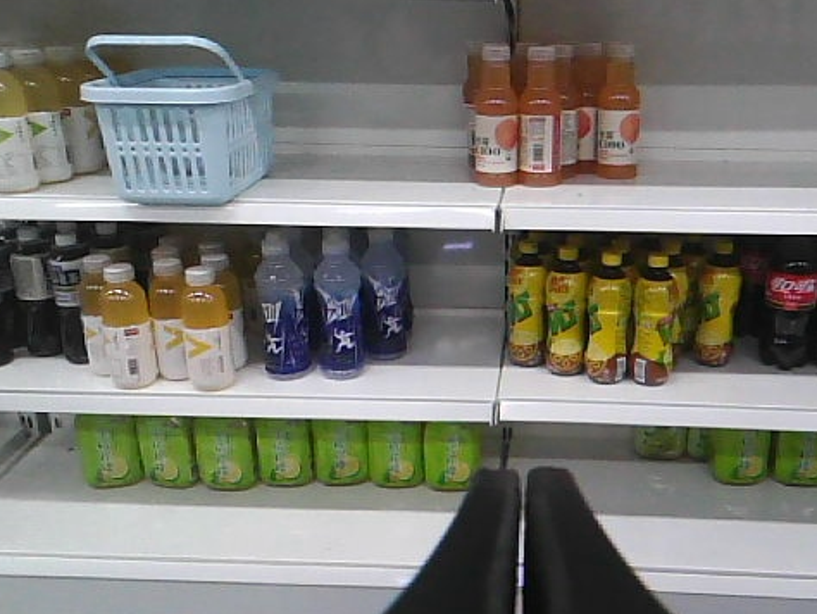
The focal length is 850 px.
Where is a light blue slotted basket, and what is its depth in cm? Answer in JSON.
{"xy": [176, 123], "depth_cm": 98.4}
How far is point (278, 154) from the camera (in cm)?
130.6
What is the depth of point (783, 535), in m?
1.378
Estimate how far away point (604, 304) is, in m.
1.275
